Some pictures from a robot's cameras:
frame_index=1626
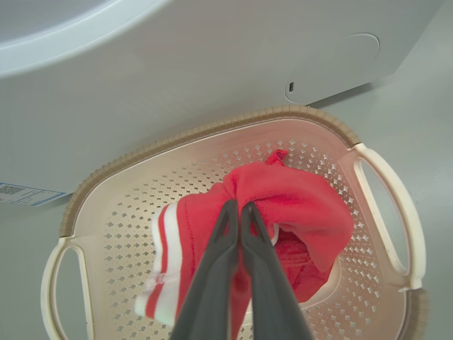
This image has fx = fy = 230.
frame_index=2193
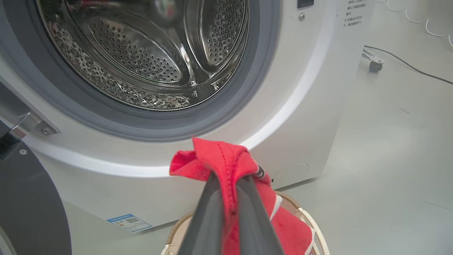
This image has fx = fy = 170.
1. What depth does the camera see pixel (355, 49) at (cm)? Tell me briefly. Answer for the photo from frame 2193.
Looks like 24.2 cm.
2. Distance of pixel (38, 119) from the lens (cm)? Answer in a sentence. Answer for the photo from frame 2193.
The depth is 22.5 cm.
